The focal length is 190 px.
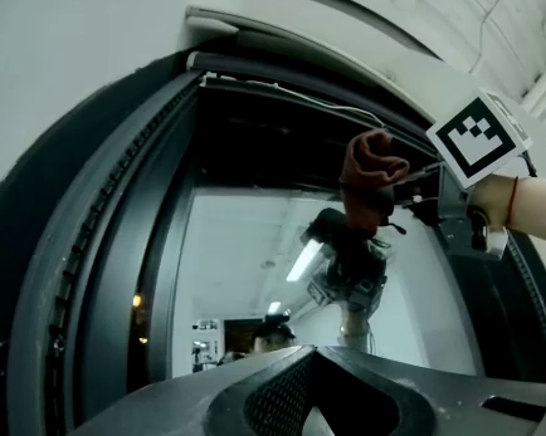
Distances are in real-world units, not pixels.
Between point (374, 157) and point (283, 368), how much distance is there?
0.725 feet

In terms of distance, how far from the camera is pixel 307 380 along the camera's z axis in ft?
0.26

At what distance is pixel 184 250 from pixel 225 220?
1947mm

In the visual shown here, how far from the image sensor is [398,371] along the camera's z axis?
4.9 centimetres

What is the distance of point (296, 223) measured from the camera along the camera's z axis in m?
2.10

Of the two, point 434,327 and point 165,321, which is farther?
point 434,327

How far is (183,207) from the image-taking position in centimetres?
30.4

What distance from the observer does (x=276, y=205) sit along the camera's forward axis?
2.07 m

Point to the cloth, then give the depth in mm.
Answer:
[371,174], 207 mm

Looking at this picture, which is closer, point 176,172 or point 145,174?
point 145,174

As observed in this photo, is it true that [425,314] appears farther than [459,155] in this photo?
Yes

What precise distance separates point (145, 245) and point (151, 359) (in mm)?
114

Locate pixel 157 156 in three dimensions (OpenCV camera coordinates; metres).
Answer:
(-0.120, -0.066, 0.192)

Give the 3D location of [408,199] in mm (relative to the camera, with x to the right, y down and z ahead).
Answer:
(158, -28, 193)

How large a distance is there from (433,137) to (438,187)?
0.06 m

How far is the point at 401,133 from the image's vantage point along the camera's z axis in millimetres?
348

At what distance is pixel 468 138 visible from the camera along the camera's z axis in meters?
0.11

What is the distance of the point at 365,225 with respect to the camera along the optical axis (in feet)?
0.82
